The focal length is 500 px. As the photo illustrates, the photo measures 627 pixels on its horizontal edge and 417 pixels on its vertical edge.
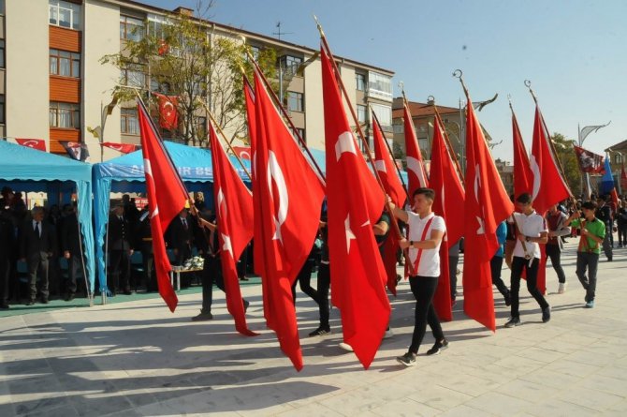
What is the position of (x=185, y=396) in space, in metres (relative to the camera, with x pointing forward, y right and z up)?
(4.64, -1.18, -1.74)

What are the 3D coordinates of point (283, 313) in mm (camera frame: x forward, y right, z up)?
(5031, -304, -1049)

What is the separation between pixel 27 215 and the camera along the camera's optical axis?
380 inches

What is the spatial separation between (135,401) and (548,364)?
4146 mm

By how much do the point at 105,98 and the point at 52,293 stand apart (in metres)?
21.6

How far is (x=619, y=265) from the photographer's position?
534 inches

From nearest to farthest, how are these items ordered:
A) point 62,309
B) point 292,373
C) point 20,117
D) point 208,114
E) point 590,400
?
point 590,400, point 292,373, point 208,114, point 62,309, point 20,117

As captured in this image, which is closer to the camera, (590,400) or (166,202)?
(590,400)

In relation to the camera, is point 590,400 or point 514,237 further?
point 514,237

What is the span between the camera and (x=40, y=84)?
1084 inches

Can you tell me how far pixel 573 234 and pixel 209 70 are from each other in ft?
60.1

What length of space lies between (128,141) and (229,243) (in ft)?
86.4

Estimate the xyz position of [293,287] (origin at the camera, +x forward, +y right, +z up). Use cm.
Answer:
(694, -28, -109)

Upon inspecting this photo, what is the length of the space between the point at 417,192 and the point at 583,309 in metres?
4.43

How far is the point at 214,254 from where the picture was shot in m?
7.77

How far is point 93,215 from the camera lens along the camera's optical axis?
10070 millimetres

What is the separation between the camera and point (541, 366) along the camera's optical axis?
5.18 meters

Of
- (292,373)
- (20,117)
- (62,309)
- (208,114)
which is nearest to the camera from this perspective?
(292,373)

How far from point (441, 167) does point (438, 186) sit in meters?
0.30

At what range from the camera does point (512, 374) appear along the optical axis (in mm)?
4965

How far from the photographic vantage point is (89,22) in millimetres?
29297

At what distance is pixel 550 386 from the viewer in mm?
4605
